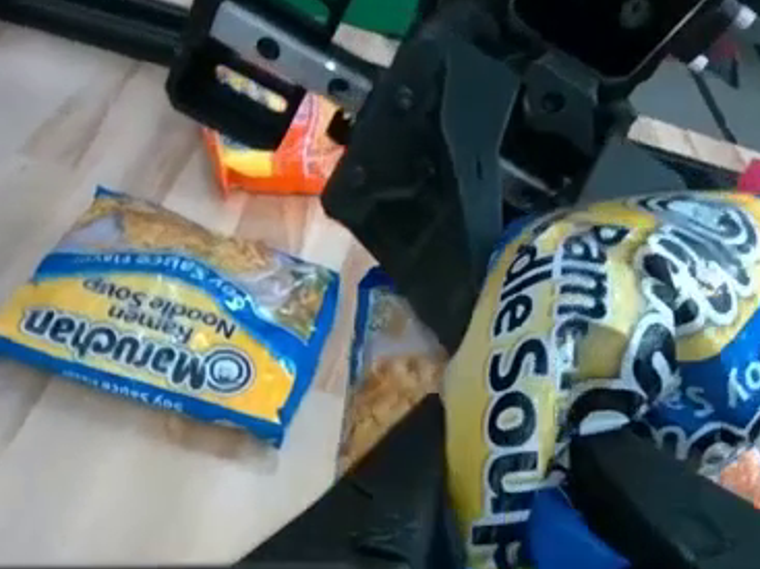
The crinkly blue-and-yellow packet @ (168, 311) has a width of 13.0 cm.
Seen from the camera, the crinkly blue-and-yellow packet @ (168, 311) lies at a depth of 29.7 cm.
